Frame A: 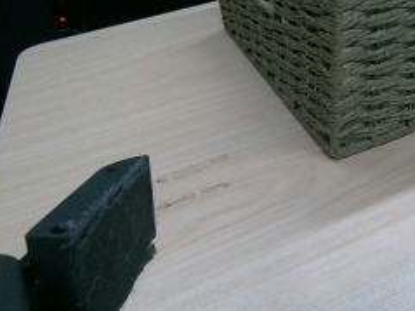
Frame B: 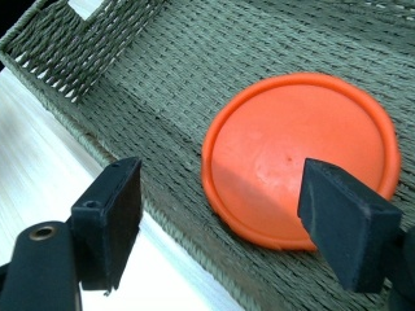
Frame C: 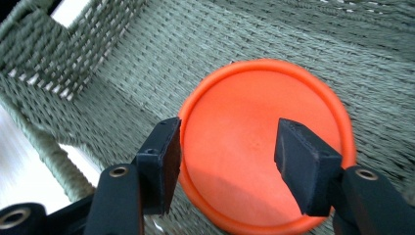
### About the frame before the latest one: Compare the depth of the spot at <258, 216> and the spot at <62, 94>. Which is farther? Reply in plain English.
Comparing how far the spot at <258, 216> and the spot at <62, 94> are from the camera, the farther is the spot at <62, 94>.

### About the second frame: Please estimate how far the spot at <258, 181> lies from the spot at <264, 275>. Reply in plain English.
The spot at <264, 275> lies at a distance from the spot at <258, 181> of about 7.3 cm.

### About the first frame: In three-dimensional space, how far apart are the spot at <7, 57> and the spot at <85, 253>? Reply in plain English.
Between the spot at <7, 57> and the spot at <85, 253>, the distance is 143.1 cm.

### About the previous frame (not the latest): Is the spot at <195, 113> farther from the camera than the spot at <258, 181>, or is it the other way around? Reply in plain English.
In terms of distance to the camera, between the spot at <195, 113> and the spot at <258, 181> the larger belongs to the spot at <195, 113>.

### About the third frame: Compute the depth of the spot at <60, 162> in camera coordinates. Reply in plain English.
Seen from the camera, the spot at <60, 162> lies at a depth of 13.7 cm.

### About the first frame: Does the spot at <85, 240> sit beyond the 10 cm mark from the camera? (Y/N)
N

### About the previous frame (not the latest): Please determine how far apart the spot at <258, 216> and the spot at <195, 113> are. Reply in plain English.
The spot at <258, 216> and the spot at <195, 113> sit about 13.2 cm from each other.

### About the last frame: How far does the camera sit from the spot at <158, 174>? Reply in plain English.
Along the camera's viewing axis, the spot at <158, 174> is 7.1 cm out.

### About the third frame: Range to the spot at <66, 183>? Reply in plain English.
The depth of the spot at <66, 183> is 12.4 cm.

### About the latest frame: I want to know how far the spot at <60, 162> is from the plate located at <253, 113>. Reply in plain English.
The segment joining the spot at <60, 162> and the plate located at <253, 113> has a length of 14.2 cm.

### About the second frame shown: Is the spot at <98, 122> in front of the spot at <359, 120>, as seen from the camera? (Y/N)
N

